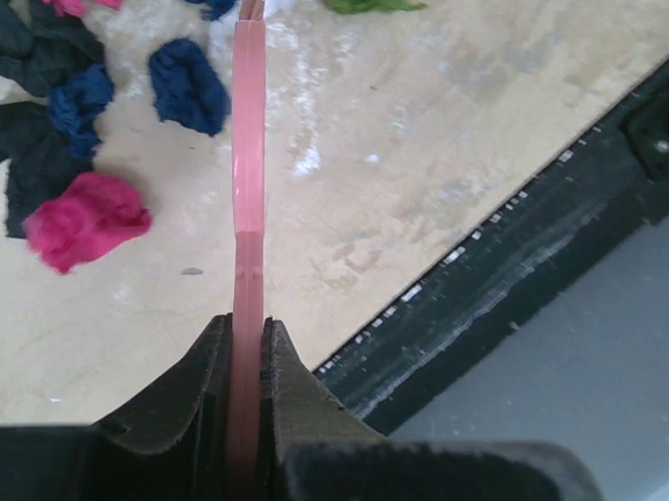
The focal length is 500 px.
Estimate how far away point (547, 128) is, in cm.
37.4
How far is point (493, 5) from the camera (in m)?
0.33
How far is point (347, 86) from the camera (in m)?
0.33
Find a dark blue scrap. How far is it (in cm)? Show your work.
Location: (190, 92)
Edge pixels: (158, 49), (212, 135)
Apparent size = √((212 − 158)² + (135 − 49)²) = 102 px
True size ≈ 5.7 cm
Distance = focal length × true size ÷ apparent size = 500 × 5.7 ÷ 102 = 27.9 cm
